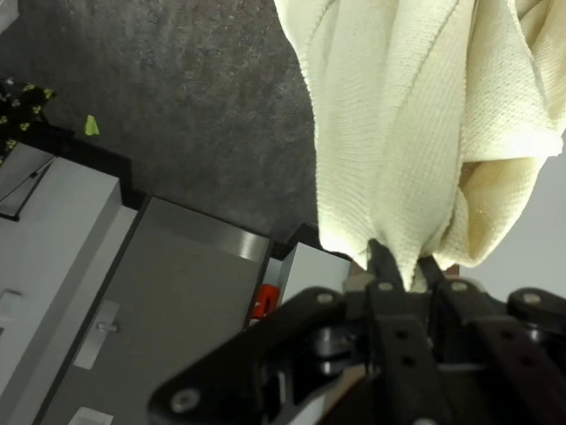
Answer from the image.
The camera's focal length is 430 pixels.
- Estimate the camera's range to pixel (123, 385). (in feet) No need to be exact.
- Approximately 9 feet
- Estimate the camera's range to pixel (293, 62). (in feet) No need to be exact.
- Approximately 6 feet
- Estimate the camera's range to pixel (31, 278). (in feet) No need to be exact.
- Approximately 8 feet
- Estimate the camera's range to pixel (245, 64). (in feet) No need to be exact.
- Approximately 7 feet
- Estimate the camera's range to pixel (236, 251). (in feet) No need to be exact.
- Approximately 11 feet
